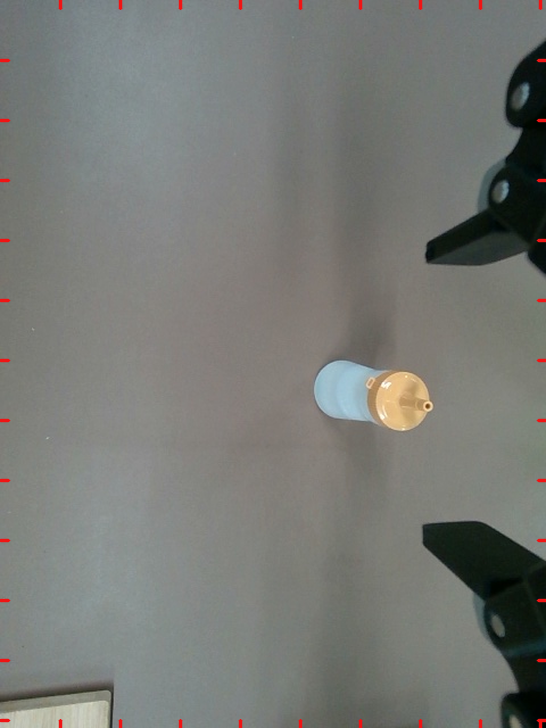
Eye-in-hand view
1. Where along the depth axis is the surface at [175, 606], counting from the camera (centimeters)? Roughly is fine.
50 centimeters
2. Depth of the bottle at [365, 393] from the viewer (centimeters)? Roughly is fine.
42 centimeters
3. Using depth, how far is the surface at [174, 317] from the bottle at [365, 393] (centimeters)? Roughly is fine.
23 centimeters
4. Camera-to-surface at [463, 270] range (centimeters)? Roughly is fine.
58 centimeters
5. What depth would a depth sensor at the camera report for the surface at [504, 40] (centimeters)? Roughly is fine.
59 centimeters
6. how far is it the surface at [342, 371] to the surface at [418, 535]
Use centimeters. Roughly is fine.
25 centimeters
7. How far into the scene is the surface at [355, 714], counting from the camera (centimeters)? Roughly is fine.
55 centimeters
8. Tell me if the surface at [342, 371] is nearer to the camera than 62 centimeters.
yep
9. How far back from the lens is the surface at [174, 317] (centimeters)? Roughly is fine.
50 centimeters
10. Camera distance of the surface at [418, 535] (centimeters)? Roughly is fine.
57 centimeters
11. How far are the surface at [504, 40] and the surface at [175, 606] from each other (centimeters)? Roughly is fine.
84 centimeters
